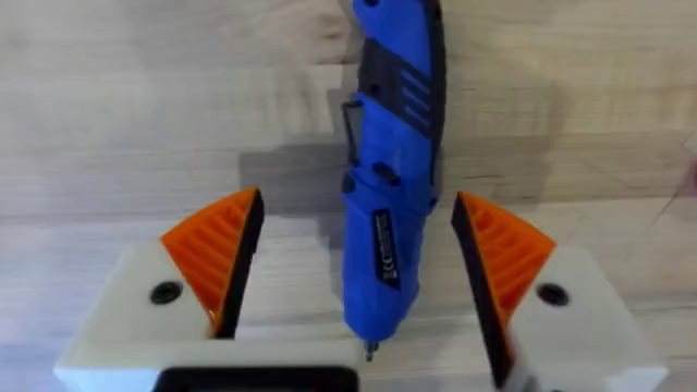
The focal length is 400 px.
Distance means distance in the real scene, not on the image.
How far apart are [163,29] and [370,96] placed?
0.125m

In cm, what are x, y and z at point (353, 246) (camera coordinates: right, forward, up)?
(0.0, 23.7, -3.4)

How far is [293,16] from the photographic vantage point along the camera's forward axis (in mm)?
228

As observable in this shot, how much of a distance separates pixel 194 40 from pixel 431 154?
15.1 cm

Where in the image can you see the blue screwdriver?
[392,120]

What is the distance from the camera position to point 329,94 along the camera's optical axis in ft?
0.795

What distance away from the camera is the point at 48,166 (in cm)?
24.7

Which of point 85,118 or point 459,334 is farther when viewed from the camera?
point 459,334

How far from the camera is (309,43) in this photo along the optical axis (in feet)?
0.764

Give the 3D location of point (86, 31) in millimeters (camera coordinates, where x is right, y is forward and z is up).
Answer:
(-151, 225, 90)

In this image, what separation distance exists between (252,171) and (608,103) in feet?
0.759

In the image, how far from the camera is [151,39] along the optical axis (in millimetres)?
228

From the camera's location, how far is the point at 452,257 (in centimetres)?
28.4

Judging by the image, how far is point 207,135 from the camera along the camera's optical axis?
0.246 m

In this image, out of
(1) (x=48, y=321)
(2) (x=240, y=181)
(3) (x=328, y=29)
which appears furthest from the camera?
(1) (x=48, y=321)

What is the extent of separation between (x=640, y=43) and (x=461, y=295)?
0.200 meters

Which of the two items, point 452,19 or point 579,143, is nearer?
point 452,19

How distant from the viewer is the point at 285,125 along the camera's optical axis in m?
0.247
